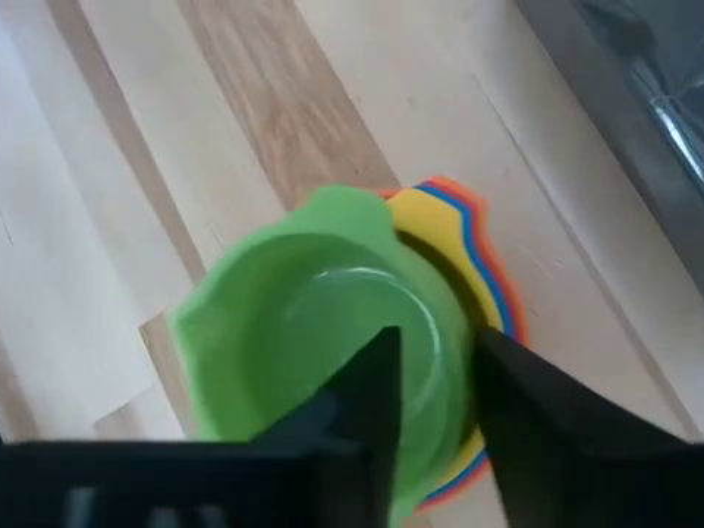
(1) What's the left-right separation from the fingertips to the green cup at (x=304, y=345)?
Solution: Roughly 0.03 m to the left for the green cup at (x=304, y=345).
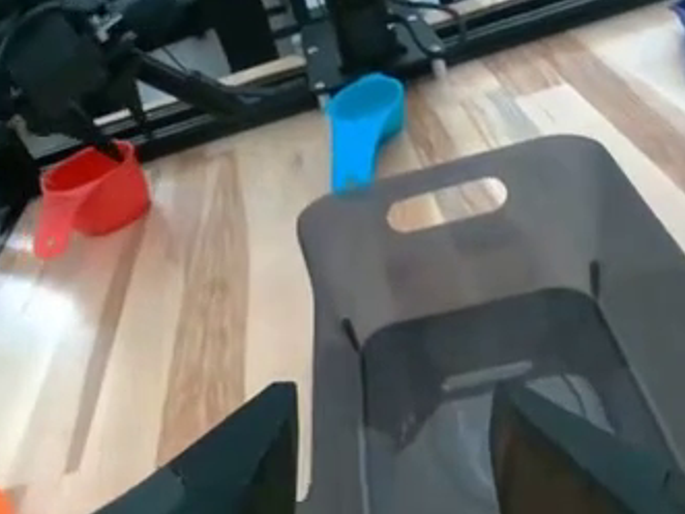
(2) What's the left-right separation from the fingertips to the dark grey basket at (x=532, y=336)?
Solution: Roughly 0.09 m to the right for the dark grey basket at (x=532, y=336).
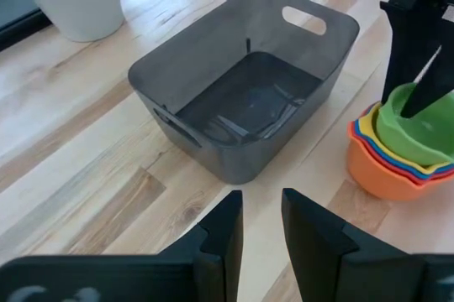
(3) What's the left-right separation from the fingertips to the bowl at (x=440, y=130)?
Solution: Roughly 0.15 m to the right for the bowl at (x=440, y=130).
